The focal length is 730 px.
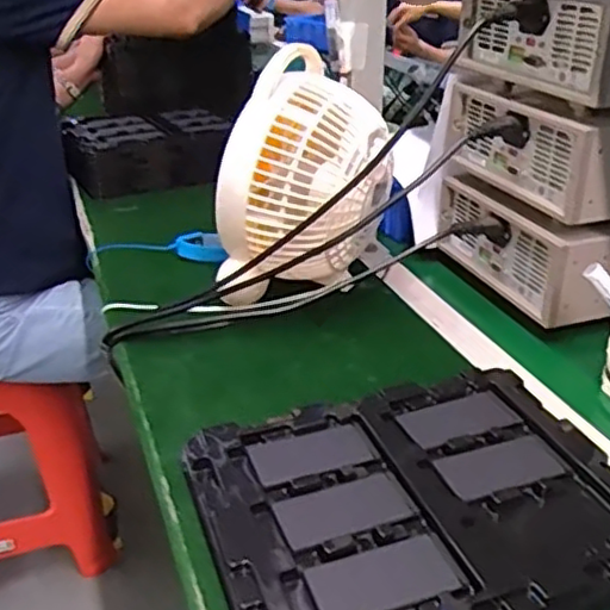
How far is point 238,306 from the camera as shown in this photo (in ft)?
2.469

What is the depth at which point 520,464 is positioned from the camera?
0.519 m

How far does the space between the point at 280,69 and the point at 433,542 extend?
458mm

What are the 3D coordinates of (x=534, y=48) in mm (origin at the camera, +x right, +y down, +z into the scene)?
(216, -241, 674)

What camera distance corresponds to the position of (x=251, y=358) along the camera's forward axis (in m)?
0.679

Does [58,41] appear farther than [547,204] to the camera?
Yes

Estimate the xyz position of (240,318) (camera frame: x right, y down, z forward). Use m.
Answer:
(-0.065, 0.014, 0.740)

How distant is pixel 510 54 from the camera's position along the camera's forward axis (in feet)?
2.302

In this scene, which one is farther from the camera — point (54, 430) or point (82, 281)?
point (54, 430)

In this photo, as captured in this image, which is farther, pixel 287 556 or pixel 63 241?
pixel 63 241

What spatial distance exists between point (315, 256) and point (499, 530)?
1.086ft

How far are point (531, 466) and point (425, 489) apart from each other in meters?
0.080

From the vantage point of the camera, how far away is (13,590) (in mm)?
1348

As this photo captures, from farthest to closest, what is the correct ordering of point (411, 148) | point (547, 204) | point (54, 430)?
point (54, 430)
point (411, 148)
point (547, 204)

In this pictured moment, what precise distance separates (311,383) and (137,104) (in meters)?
1.054

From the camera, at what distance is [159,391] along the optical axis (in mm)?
635

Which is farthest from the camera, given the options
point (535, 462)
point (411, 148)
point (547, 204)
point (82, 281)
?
point (82, 281)

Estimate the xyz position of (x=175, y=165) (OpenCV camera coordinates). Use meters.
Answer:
(-0.201, -0.219, 1.137)

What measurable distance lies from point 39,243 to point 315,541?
0.755 m

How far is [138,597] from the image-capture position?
1391 mm

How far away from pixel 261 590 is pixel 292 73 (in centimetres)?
49.0

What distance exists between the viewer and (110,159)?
1053mm

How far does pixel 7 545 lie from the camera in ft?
4.322
